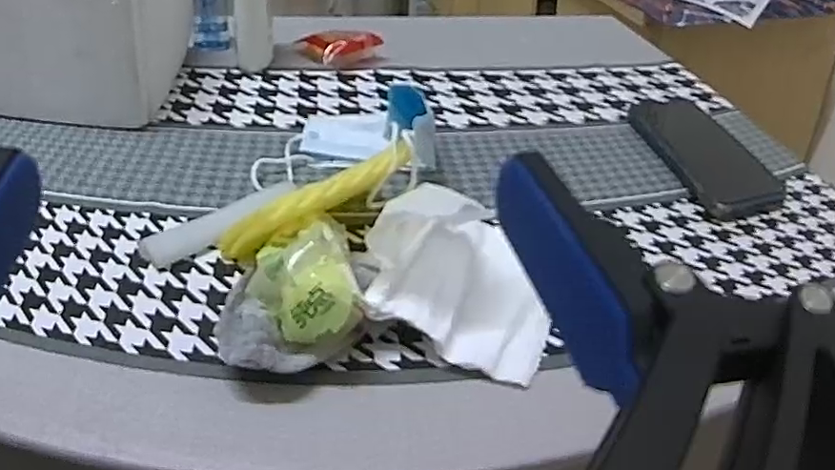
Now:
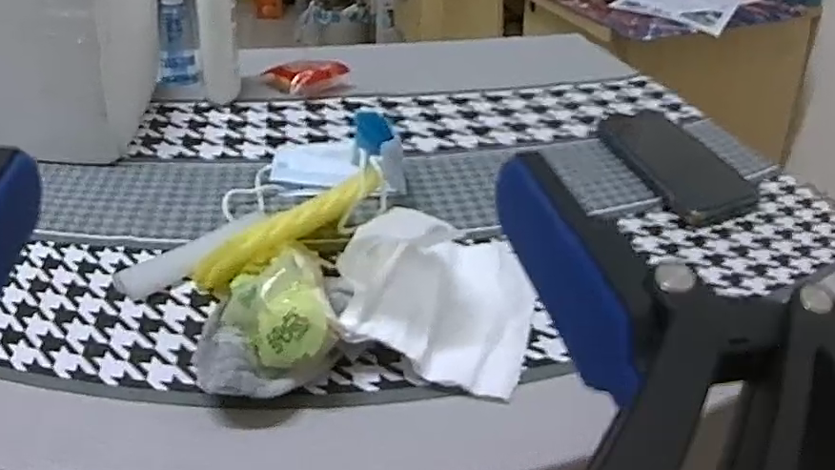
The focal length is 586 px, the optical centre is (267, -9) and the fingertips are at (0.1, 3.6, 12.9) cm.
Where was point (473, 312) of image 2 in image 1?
[498, 295]
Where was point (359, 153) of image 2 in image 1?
[391, 127]
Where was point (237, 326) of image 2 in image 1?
[262, 298]
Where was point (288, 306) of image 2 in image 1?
[314, 280]
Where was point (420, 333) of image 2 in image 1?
[445, 313]
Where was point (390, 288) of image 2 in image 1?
[416, 266]
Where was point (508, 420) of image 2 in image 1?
[526, 407]
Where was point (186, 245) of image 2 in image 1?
[213, 213]
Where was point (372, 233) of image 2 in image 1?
[401, 208]
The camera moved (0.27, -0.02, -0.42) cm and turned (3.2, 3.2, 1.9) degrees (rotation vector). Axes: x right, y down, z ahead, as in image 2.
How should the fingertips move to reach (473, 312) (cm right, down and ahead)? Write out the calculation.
In image 1: (498, 295)
Lens distortion: too large to triangulate
Depth by eye ≈ 26.3 cm
Right of the camera ≈ 10.9 cm
Down from the camera ≈ 17.0 cm
From the fingertips = (right, down, depth) - fingertips = (10.9, 17.0, 26.3) - (0.1, 3.6, 12.9) = (10.8, 13.4, 13.4) cm
Between the fingers? no
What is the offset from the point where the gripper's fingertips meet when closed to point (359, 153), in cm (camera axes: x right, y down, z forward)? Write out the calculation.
In image 1: (391, 127)
Lens distortion: small
Corrected for the turn = (391, 127) rotated by (-3.2, -3.2, -1.9) degrees = (364, 157)
Parallax in x = 364 - 359 = 5 px, too small to triangulate
Depth by eye ≈ 33.0 cm
Right of the camera ≈ 5.4 cm
Down from the camera ≈ 9.5 cm
From the fingertips = (right, down, depth) - fingertips = (5.4, 9.5, 33.0) - (0.1, 3.6, 12.9) = (5.3, 5.9, 20.1) cm
Between the fingers? no
